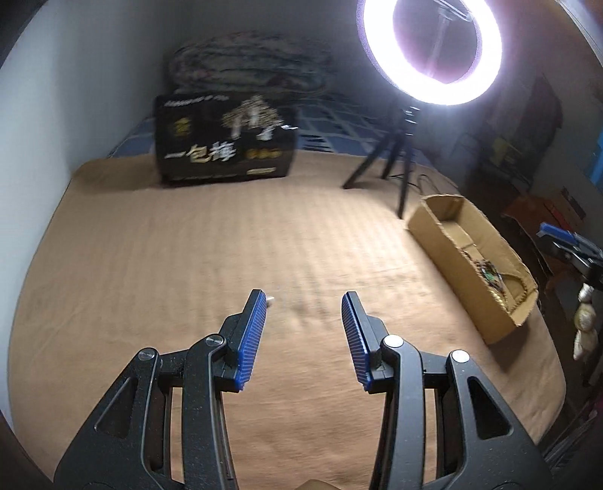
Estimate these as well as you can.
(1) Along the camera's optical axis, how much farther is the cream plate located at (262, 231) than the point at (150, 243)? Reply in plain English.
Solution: The camera can't see the cream plate from here.
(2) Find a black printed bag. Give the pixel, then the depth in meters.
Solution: (226, 143), 0.333 metres
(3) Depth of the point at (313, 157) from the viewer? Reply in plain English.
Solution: The point at (313, 157) lies at roughly 0.486 metres from the camera.
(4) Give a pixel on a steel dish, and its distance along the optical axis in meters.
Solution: I don't see the steel dish anywhere in the frame.
